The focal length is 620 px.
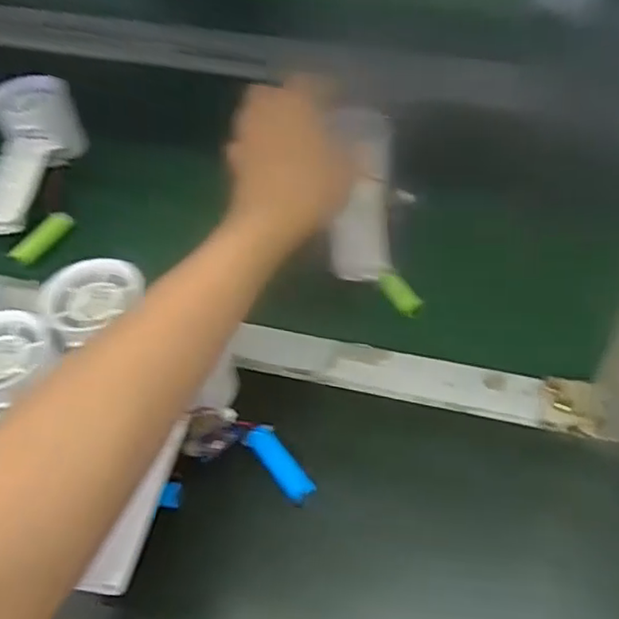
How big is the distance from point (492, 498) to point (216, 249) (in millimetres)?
433

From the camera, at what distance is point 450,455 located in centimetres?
62.0

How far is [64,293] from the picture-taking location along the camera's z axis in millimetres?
395

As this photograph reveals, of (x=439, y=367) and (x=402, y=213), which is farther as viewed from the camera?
(x=402, y=213)

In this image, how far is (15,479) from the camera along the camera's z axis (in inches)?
9.05

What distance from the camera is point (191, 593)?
0.515m

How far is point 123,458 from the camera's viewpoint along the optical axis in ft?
0.882

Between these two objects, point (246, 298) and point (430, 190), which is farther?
point (430, 190)

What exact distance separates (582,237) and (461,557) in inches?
13.60

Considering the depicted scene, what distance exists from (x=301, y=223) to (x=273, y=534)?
343 millimetres

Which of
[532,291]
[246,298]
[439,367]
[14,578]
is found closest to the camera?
[14,578]

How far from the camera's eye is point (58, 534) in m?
0.243

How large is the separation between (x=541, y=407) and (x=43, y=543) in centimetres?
27.4

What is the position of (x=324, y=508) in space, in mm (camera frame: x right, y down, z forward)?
(15, 192, 593)

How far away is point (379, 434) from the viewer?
0.615 meters

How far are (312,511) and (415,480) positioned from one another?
110mm

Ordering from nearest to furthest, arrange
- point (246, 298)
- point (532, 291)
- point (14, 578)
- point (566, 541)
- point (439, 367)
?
1. point (14, 578)
2. point (246, 298)
3. point (439, 367)
4. point (566, 541)
5. point (532, 291)

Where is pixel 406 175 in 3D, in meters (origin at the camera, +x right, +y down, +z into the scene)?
(0.105, -0.142, 0.666)

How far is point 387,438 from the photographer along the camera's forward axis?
0.617 m

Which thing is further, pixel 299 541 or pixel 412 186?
pixel 412 186

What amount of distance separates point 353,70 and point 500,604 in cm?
58.3

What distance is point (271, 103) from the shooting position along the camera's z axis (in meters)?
0.408

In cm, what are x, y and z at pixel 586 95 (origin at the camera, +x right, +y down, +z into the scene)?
(27.6, -21.2, 61.2)
